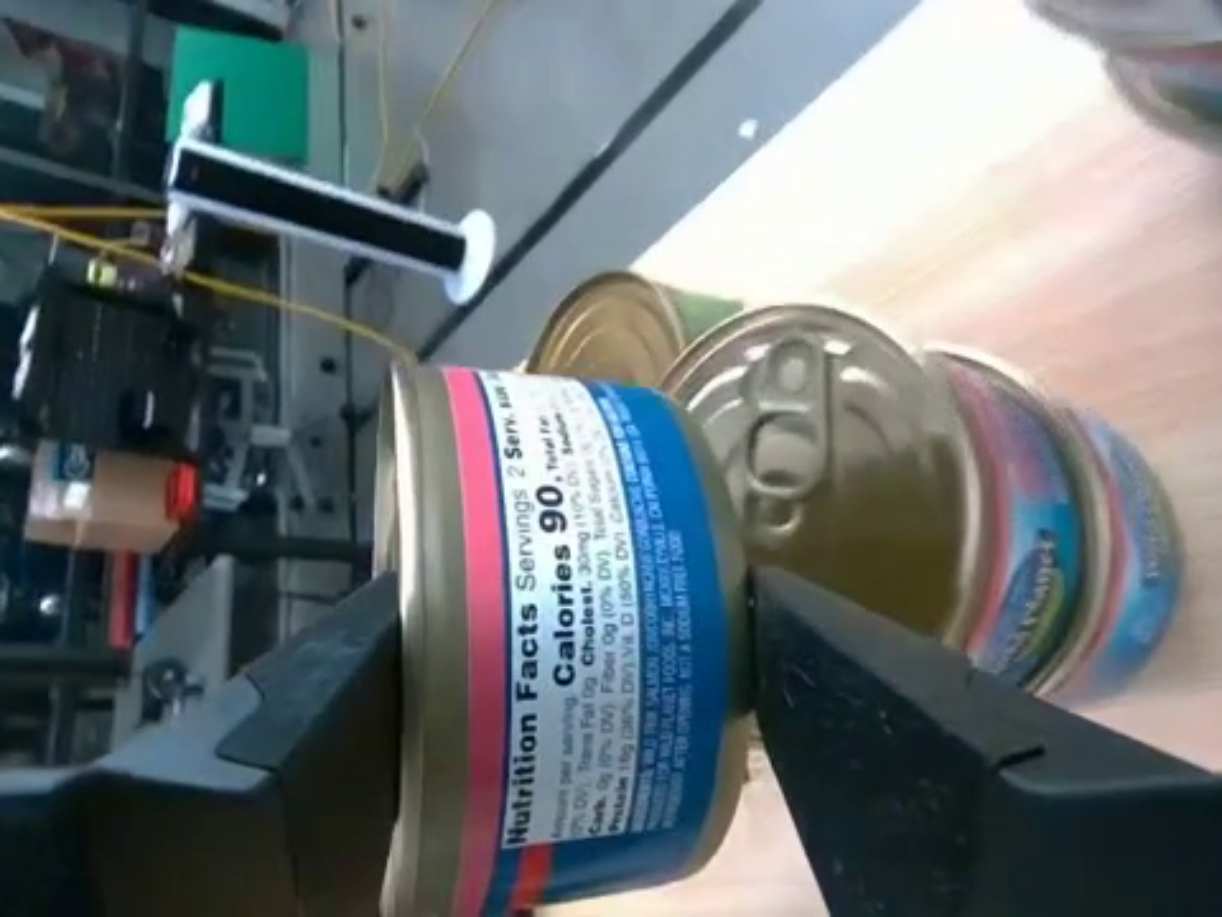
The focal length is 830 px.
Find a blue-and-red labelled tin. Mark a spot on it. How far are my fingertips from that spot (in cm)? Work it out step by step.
Where the fingertips would meet: pixel (595, 599), depth ≈ 10.9 cm
Blue-and-red labelled tin: pixel (1129, 612), depth ≈ 15.8 cm
Forward = object depth - fingertip depth = 15.8 - 10.9 = 4.9 cm
Right of the fingertips ≈ 10.9 cm
Down from the fingertips ≈ 1.1 cm
Total distance = sqrt(forward^2 + right^2 + down^2) = sqrt(4.9^2 + 10.9^2 + 1.1^2) = 12.0 cm
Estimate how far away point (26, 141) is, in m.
3.517
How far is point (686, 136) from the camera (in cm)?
185.5
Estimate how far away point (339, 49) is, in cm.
369.1
